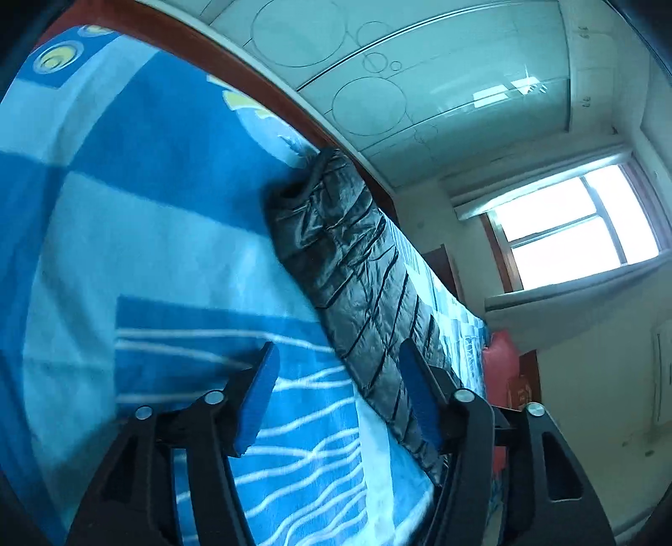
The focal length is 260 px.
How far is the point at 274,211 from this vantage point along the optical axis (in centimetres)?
14.5

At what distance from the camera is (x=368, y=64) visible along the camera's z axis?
108.3 centimetres

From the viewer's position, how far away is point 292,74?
3.672 feet

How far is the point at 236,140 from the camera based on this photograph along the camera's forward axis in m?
0.134

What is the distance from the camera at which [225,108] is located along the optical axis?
13.0 centimetres

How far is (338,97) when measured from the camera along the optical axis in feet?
4.279

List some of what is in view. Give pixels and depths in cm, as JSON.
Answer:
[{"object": "jacket", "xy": [357, 269], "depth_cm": 18.7}, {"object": "bedspread", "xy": [147, 219], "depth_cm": 8.3}]

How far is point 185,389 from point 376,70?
167.5 centimetres

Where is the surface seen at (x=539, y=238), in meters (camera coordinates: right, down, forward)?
(1.604, -0.340, 1.560)

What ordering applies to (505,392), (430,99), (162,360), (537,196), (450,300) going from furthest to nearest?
(537,196), (430,99), (505,392), (450,300), (162,360)

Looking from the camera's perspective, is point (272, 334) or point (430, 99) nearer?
point (272, 334)

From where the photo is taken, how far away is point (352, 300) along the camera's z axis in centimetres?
17.5

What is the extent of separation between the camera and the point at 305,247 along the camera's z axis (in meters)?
0.150

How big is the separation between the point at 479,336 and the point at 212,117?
4.751 feet

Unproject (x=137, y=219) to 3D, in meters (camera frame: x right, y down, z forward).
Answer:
(-0.081, -0.025, 0.079)

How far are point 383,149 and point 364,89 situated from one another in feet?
1.808

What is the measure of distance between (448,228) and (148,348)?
210.6 centimetres

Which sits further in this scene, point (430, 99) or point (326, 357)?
point (430, 99)
